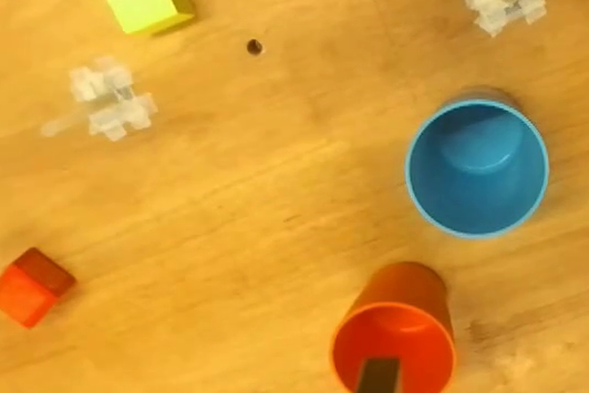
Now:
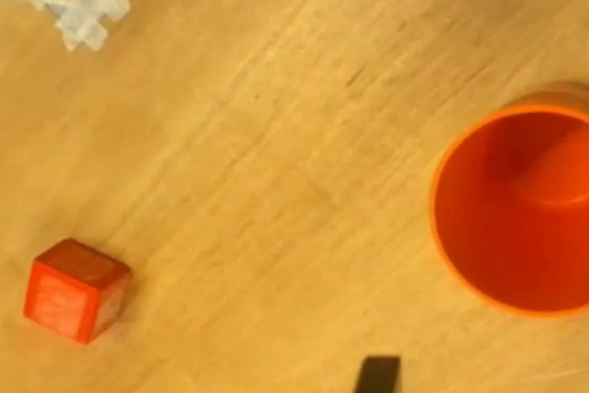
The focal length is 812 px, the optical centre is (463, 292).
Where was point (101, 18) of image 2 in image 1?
[125, 123]
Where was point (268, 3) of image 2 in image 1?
[250, 158]
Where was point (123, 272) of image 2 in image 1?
[71, 283]
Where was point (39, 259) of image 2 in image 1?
[14, 263]
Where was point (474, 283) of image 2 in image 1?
[343, 382]
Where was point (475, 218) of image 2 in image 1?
[349, 337]
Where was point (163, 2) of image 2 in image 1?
[175, 131]
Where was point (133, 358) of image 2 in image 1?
[50, 339]
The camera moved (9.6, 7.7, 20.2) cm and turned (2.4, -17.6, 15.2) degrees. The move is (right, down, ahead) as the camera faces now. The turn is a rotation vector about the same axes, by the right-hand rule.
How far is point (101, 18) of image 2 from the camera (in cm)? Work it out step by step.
Same point in image 1: (125, 123)
Lens distortion: small
Corrected for the turn = (125, 123) rotated by (-2.4, 17.6, -15.2) degrees = (366, 225)
Disparity in x = 366 − 101 = 265 px
Pixels from centre = 366 − 463 = -97 px
Depth = (focal length × move right − pixels from centre × move ahead) ÷ disparity = (812 × 9.6 − (-97) × 20.2) ÷ 265 = (7795.2 − (-1959.4)) ÷ 265 = 9754.6 ÷ 265 = 36.8 cm
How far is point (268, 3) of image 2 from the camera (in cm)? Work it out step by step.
Same point in image 1: (250, 158)
Lens distortion: small
Corrected for the turn = (250, 158) rotated by (-2.4, 17.6, -15.2) degrees = (480, 222)
Disparity in y = 222 − 3 = 219 px
Pixels from centre = 222 − 292 = -70 px
Depth = (focal length × move down − pixels from centre × move ahead) ÷ disparity = (812 × 7.7 − (-70) × 20.2) ÷ 219 = (6252.4 − (-1414)) ÷ 219 = 7666.4 ÷ 219 = 35.0 cm
